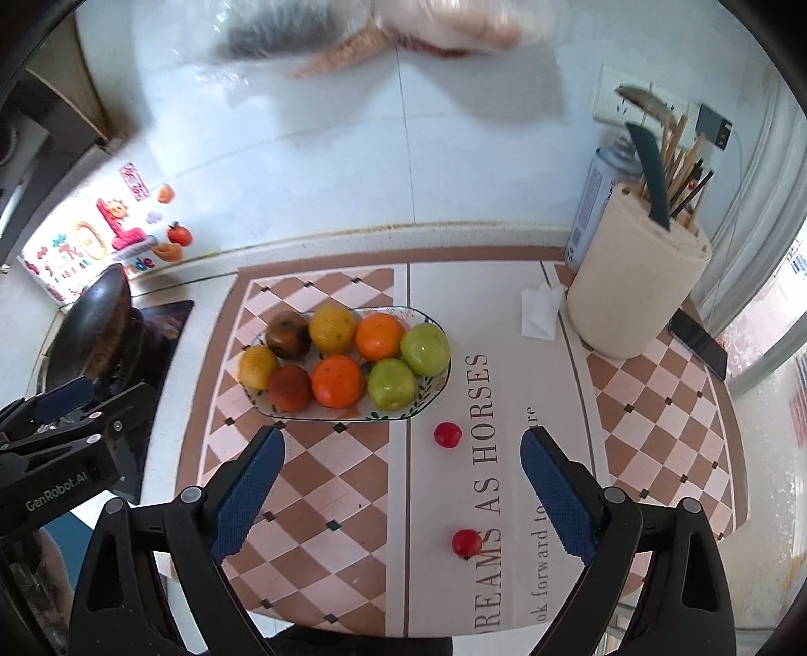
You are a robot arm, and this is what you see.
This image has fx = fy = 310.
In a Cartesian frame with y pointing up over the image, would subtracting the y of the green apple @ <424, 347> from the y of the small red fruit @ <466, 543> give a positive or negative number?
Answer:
negative
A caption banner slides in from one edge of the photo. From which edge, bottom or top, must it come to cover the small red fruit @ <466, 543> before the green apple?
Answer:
bottom
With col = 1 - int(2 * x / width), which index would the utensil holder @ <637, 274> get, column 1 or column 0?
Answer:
column 0
